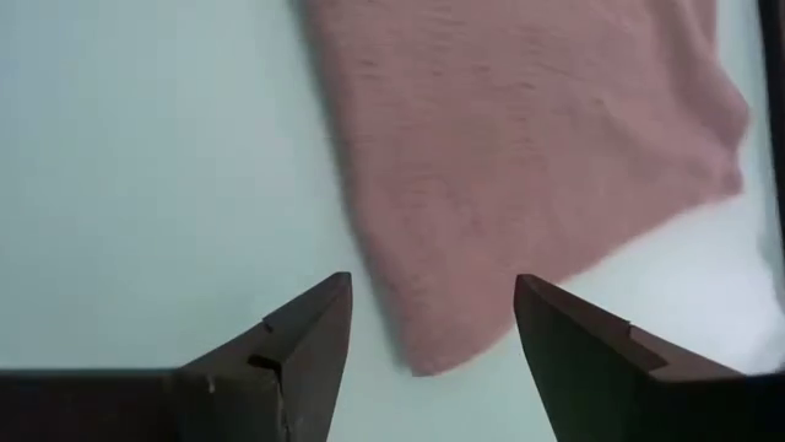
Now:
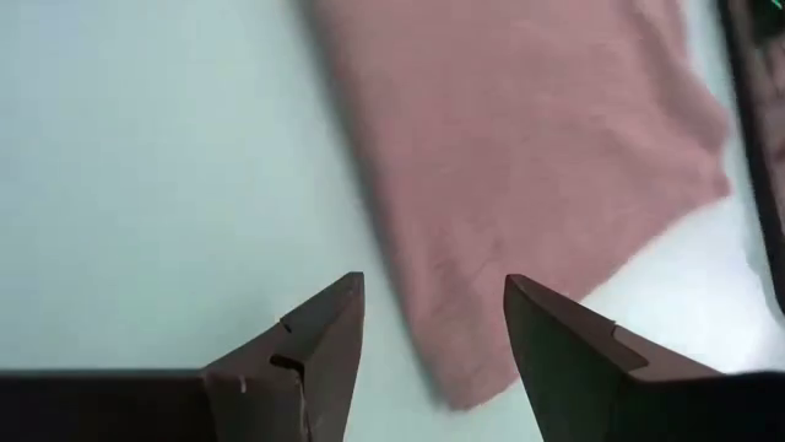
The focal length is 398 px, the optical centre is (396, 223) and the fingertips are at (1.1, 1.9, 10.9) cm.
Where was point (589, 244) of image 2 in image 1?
[578, 232]
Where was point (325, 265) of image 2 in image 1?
[302, 259]
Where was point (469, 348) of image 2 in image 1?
[439, 318]
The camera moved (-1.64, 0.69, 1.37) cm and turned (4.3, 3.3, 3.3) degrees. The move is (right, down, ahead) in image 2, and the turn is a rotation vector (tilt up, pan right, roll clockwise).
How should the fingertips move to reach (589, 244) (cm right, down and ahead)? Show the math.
Match in image 1: (578, 232)
Lens distortion: small
With the camera's turn undone = (578, 232) rotated by (-4.3, -3.3, -3.3) degrees = (553, 252)
Disparity in x = 553 − 589 = -36 px
Pixels from centre = 553 − 396 = 157 px
Depth = (focal length × move right − pixels from centre × move ahead) ÷ disparity = (398 × (-1.64) − 157 × 1.37) ÷ (-36) = (-652.72 − 215.09) ÷ (-36) = -867.81 ÷ (-36) = 24.1 cm
Right of the camera = (x − centre x) × depth ÷ focal length = (589 − 396) × 24.1 ÷ 398 = 11.7 cm
Down from the camera = (y − centre y) × depth ÷ focal length = (244 − 223) × 24.1 ÷ 398 = 1.3 cm
From the fingertips = (right, down, depth) − fingertips = (11.7, 1.3, 24.1) − (1.1, 1.9, 10.9) = (10.6, -0.6, 13.2) cm
Between the fingers? no
